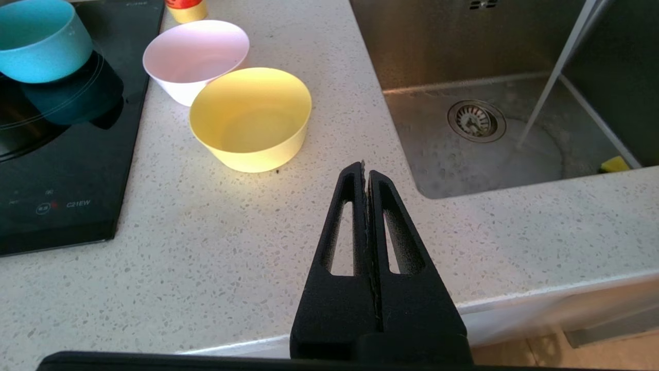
Query: Please work out how wide the yellow bowl at (252, 117) is. Roughly is fine. Spell it out.
Result: eleven centimetres
